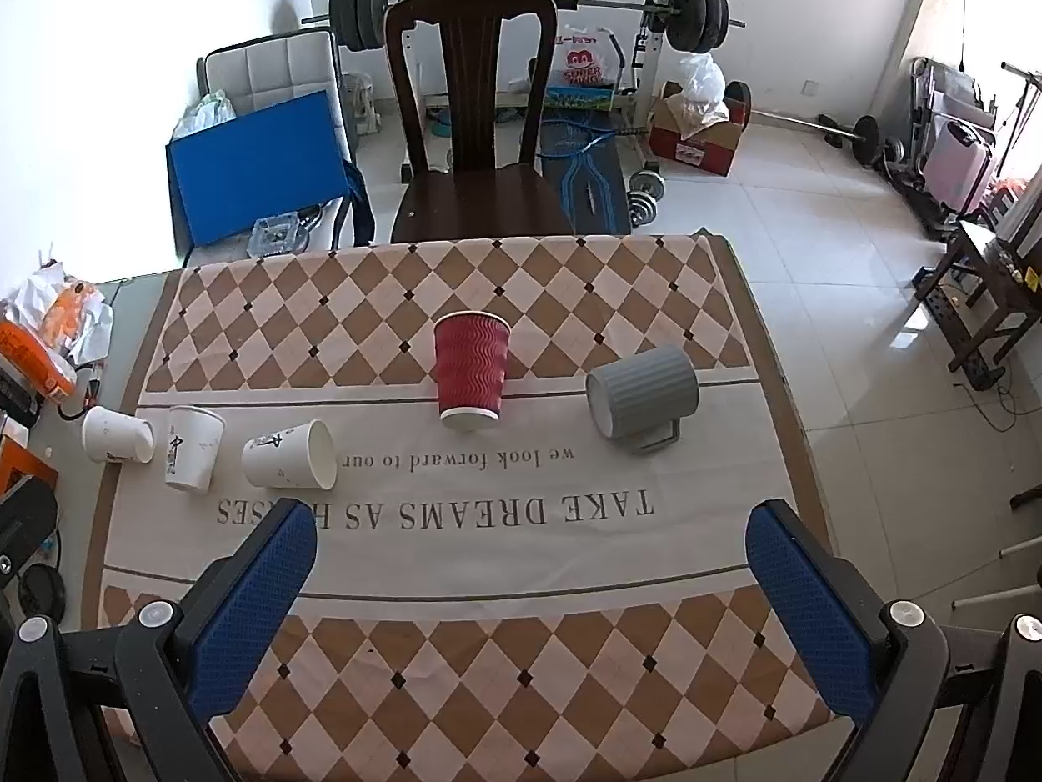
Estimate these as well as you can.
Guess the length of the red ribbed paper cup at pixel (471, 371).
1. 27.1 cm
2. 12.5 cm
2

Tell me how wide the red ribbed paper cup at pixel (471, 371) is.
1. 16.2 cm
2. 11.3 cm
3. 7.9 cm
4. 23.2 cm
3

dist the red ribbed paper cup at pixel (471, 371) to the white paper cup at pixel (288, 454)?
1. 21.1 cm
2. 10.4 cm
1

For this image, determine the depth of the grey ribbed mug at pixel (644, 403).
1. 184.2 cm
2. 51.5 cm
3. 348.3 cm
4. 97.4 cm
2

